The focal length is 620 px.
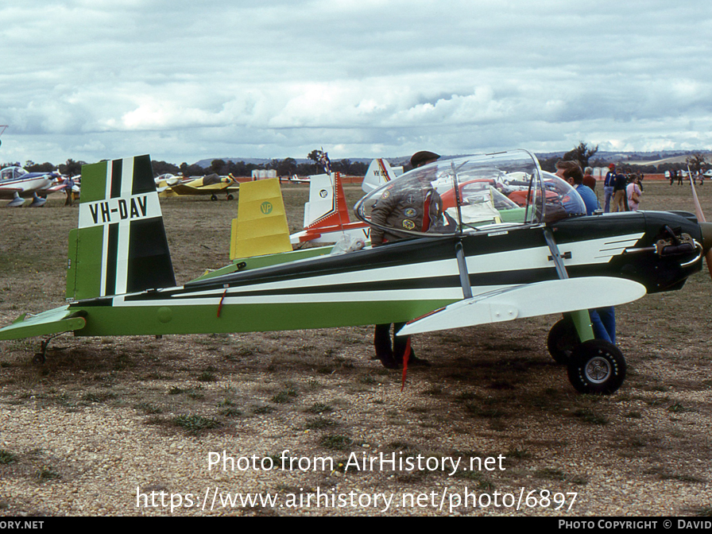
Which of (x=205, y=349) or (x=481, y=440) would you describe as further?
(x=205, y=349)

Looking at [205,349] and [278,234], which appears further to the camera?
[278,234]

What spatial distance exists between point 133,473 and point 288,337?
12.5 feet

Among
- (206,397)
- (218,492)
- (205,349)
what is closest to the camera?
(218,492)

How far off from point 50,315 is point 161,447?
225 cm

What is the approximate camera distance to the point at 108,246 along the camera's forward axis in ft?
19.1

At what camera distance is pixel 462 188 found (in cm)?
552

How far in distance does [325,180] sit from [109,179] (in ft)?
30.7

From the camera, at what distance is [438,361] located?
6.64 meters

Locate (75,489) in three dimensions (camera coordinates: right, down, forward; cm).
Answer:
(-167, 132, 367)

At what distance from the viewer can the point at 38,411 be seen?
4.89 metres

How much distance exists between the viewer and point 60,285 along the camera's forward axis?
34.4ft

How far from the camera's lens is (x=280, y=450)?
4293mm

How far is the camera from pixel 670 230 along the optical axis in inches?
217

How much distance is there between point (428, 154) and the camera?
6.85 metres

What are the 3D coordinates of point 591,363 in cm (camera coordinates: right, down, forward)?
(199, 82, 523)

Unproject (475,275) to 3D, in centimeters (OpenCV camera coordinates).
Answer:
(105, 7, 544)

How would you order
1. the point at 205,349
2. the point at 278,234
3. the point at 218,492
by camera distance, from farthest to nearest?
the point at 278,234 → the point at 205,349 → the point at 218,492

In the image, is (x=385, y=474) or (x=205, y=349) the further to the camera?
(x=205, y=349)

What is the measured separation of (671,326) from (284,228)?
6.03m

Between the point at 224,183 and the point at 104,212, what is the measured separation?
1289 inches

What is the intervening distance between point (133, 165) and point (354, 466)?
351 cm

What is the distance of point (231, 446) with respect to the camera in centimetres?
435
